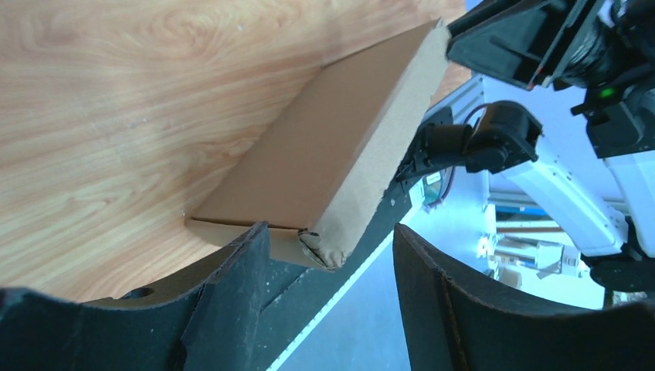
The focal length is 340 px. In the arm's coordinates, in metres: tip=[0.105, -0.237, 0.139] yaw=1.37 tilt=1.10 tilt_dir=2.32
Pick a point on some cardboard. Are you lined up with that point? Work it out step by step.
Cardboard: pixel (307, 181)
Where the gripper would land, going straight down: (318, 225)
Offset right in the image ~ 0.018 m, ignoring height (the point only appears left of the landing spot because of the viewpoint)
Offset up in the image ~ 0.019 m
Image right, in the arm's axes = (cos(yaw), sin(yaw)) = (cos(1.37), sin(1.37)) = (0.199, 0.980)
Image up, in the arm's axes = (-sin(yaw), cos(yaw)) = (-0.980, 0.199)
Move = offset right * image right + offset up * image up = 0.018 * (0.199, 0.980) + 0.019 * (-0.980, 0.199) = (-0.015, 0.021) m
New position = tip + move = (0.105, -0.237) + (-0.015, 0.021) = (0.090, -0.216) m
Length of the move = sqrt((-0.015)**2 + 0.021**2) = 0.026 m
Lined up (within 0.02 m)? 0.026 >= 0.02, so no
